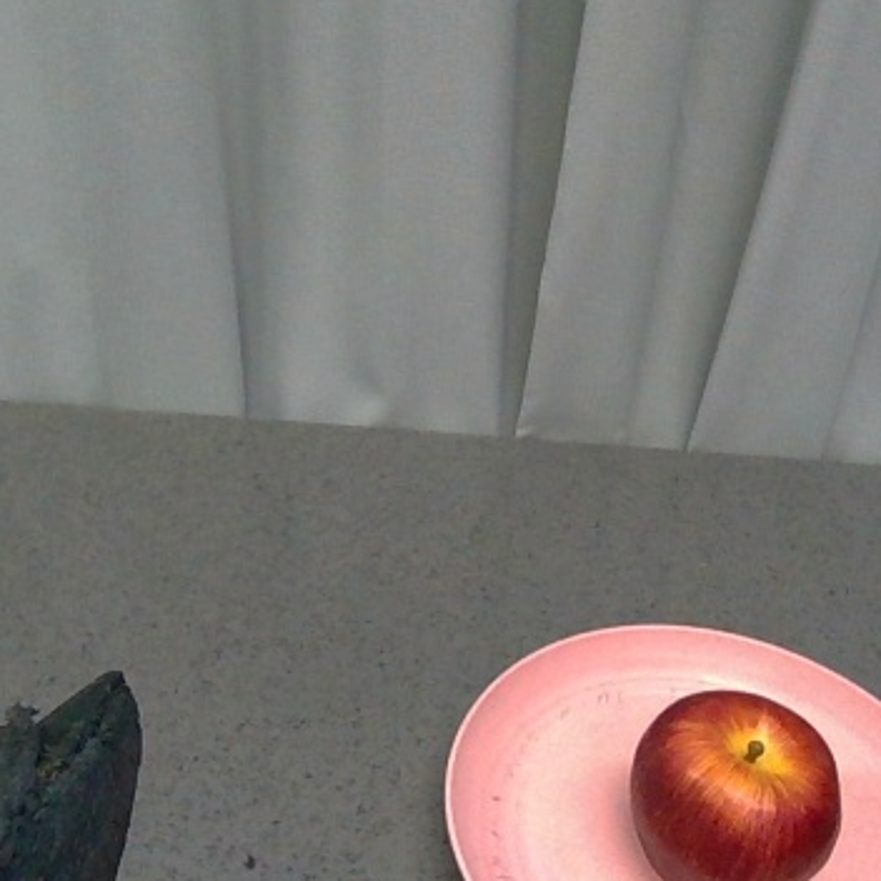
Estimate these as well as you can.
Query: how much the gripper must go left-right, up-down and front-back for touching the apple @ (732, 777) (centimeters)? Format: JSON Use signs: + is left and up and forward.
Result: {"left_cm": -9.3, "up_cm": -19.7, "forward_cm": 19.4}
